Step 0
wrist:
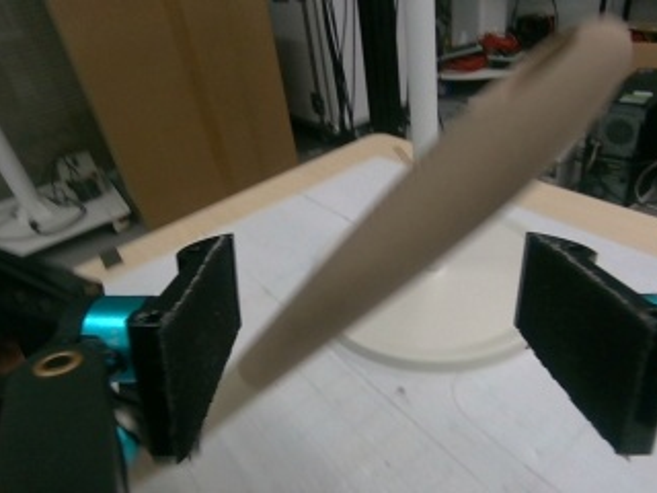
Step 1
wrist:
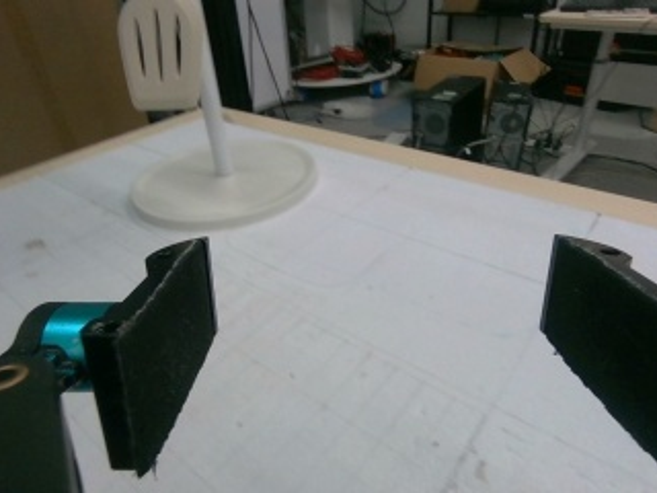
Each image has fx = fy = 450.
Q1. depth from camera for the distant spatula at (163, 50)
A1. Roughly 391 mm from the viewpoint.

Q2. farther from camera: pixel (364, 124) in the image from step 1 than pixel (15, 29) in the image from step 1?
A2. yes

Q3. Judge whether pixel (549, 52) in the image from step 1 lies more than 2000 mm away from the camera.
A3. yes

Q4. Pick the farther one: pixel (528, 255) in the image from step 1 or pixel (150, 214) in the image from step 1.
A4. Pixel (150, 214) in the image from step 1 is the farther one.

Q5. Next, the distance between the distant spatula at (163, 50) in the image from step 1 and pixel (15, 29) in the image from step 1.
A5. Estimated: 1627 mm.

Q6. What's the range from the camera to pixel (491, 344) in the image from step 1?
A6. Estimated at 288 mm.

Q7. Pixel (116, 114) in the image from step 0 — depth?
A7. About 1618 mm from the camera.

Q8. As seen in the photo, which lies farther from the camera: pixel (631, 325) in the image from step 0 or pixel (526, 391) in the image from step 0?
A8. Pixel (526, 391) in the image from step 0 is deeper.

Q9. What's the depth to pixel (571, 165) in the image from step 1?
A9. About 1833 mm from the camera.

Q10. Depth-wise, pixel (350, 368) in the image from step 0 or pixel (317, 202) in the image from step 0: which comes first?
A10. Pixel (350, 368) in the image from step 0.

